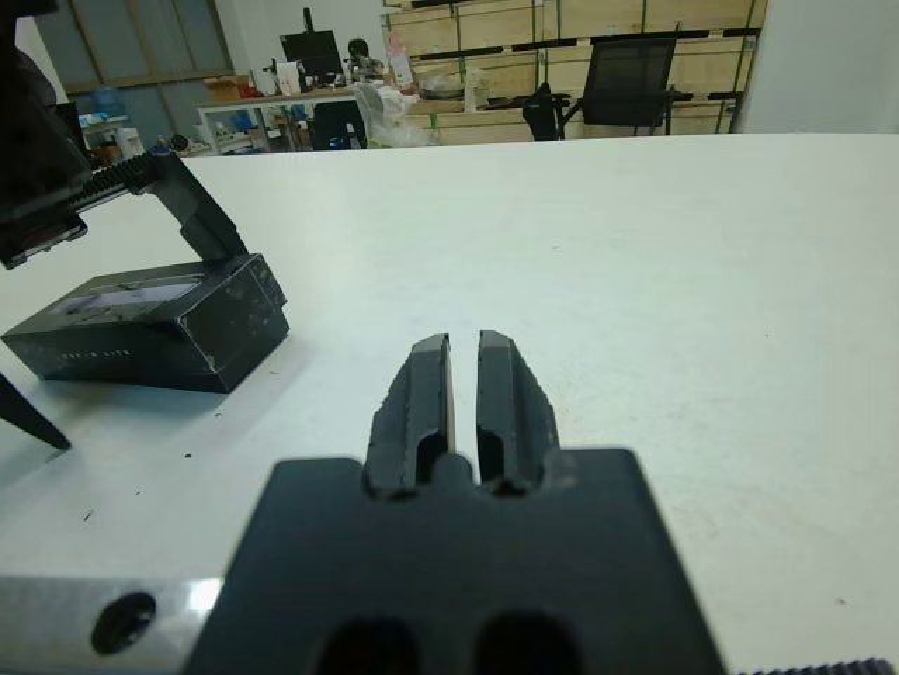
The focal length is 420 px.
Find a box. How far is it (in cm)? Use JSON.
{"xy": [148, 326], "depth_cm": 15.9}
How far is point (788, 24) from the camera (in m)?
1.859
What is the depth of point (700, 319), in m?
0.189
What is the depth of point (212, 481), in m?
0.134
